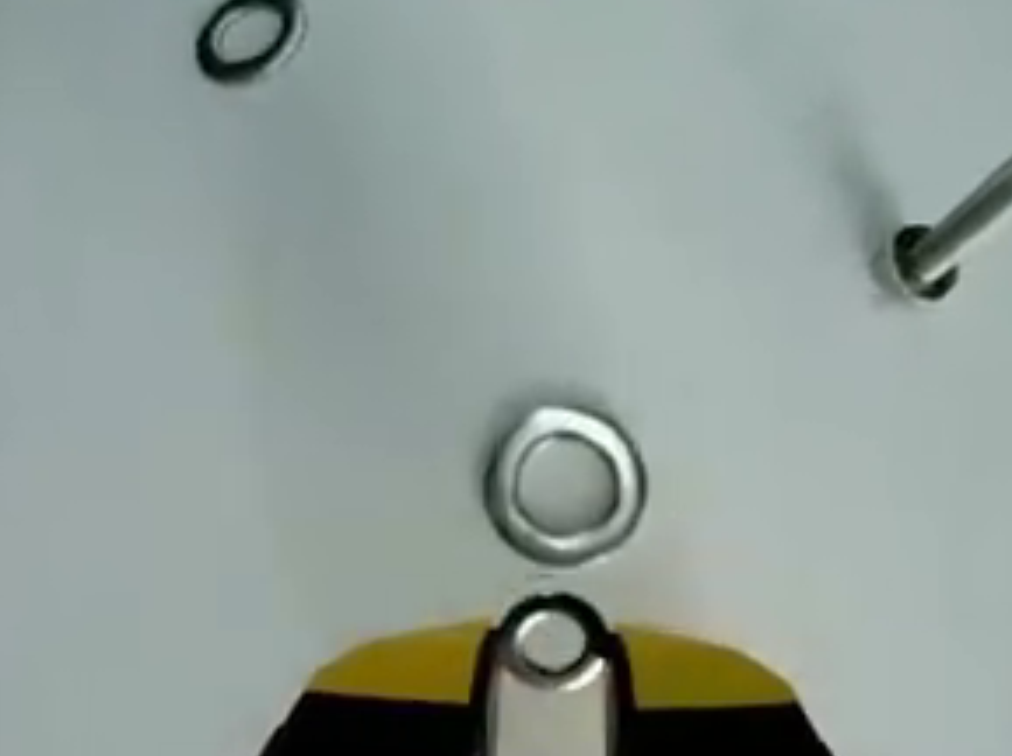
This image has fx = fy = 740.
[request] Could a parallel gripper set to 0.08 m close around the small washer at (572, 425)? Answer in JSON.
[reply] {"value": true}
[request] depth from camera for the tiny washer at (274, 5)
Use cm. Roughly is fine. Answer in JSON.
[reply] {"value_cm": 20}
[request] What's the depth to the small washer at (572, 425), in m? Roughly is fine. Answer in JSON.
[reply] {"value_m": 0.16}
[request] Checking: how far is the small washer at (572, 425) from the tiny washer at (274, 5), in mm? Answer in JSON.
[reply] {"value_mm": 151}
